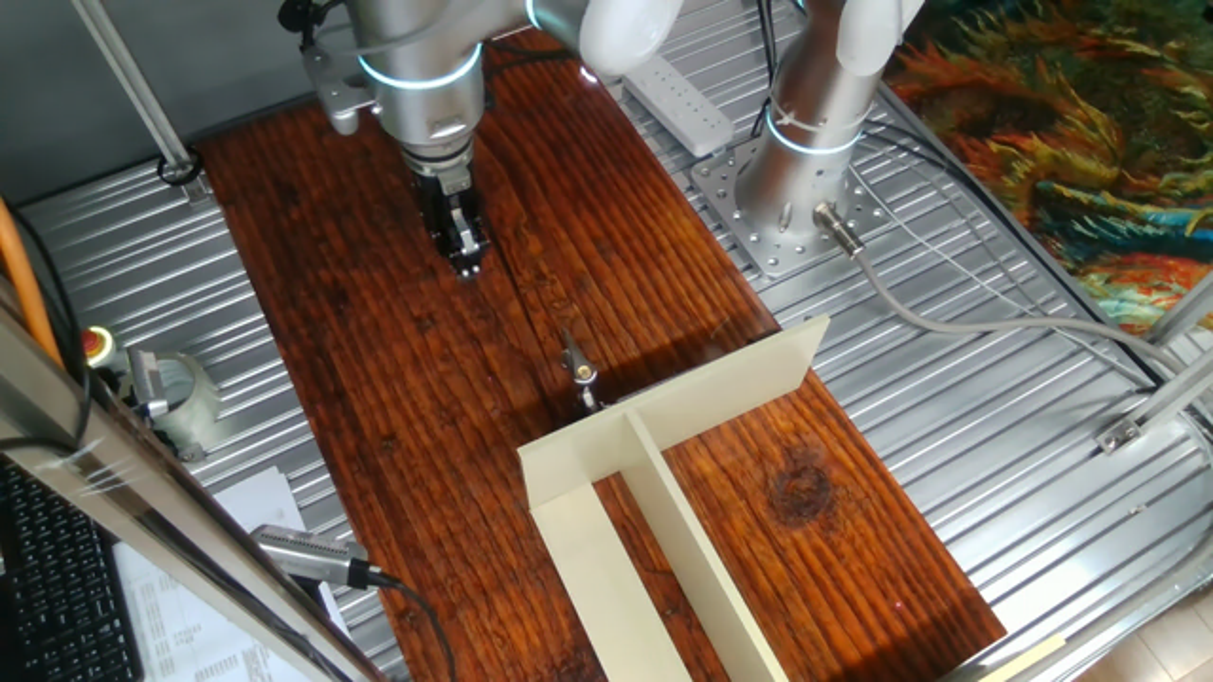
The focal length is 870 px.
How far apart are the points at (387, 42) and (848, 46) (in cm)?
52.3
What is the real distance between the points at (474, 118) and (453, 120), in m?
0.027
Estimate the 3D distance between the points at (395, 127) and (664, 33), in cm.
24.6
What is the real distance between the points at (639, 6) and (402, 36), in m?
0.181
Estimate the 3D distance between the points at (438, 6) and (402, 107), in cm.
10.7
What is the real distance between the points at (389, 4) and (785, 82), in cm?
56.6
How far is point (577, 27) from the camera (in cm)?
65.9
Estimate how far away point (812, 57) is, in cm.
100.1
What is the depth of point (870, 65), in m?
0.994
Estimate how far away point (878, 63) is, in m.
1.002
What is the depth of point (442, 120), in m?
0.747
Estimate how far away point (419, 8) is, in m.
0.644
